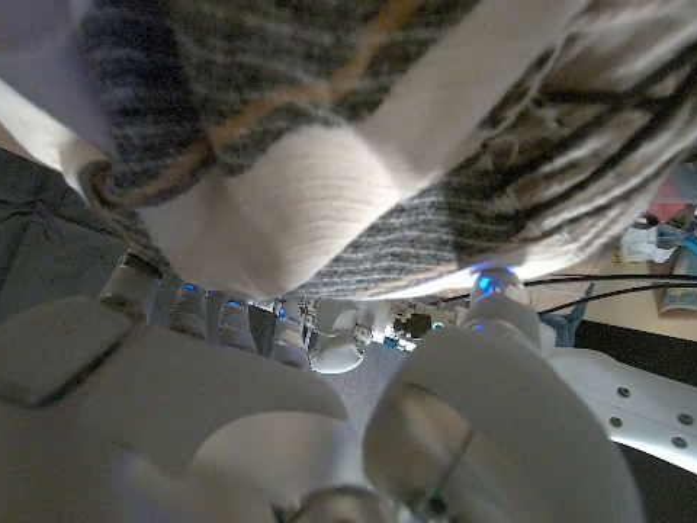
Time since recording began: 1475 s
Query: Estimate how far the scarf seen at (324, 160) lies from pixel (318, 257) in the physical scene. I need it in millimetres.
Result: 35
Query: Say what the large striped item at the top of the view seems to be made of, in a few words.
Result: Soft woven fabric
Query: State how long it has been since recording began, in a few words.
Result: 1475 s
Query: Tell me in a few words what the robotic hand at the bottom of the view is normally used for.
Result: Gripping and handling objects
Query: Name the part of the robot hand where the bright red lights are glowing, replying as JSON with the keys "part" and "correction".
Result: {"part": "fingertips", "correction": "The glowing lights are blue, not red."}
